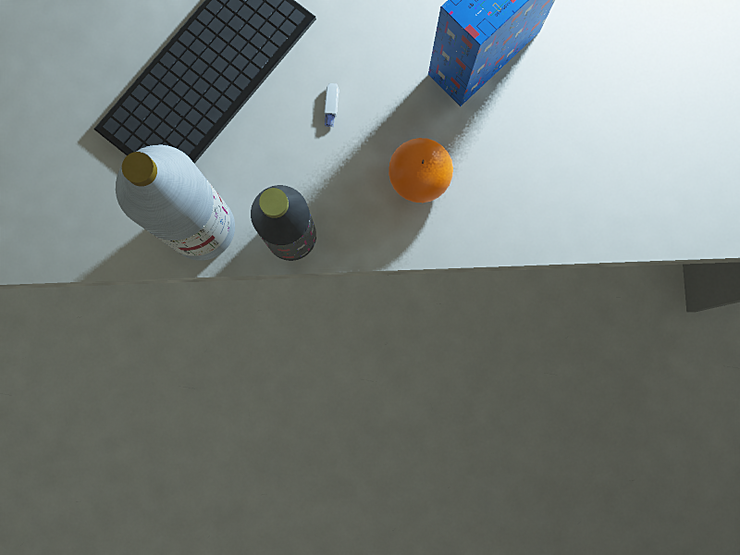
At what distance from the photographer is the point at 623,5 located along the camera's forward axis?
1.16m

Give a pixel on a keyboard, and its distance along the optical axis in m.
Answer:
(204, 75), 1.130 m

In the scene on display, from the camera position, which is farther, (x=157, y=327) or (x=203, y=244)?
(x=157, y=327)

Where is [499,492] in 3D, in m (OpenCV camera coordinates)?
(0.278, 0.464, 1.858)

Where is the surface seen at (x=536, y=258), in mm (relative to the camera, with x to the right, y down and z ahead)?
(217, -25, 1118)

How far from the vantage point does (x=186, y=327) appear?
6.242 ft

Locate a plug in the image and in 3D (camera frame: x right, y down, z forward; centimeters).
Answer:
(331,104), at (-5.0, -22.7, 112.8)

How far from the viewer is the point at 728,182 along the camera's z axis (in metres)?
1.13

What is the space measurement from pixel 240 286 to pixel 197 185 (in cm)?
103.8

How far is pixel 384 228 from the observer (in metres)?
1.12

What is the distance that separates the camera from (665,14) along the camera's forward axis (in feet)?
3.80

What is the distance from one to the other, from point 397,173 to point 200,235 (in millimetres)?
256

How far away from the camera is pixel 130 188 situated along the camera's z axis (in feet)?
2.77

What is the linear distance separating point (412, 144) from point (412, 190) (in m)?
0.06

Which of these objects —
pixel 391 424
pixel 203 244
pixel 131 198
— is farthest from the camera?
pixel 391 424

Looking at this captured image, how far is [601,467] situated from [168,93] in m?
1.25

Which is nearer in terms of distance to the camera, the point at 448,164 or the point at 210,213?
the point at 210,213

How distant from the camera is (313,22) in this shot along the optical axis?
1154 millimetres

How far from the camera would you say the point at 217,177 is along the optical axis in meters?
1.13
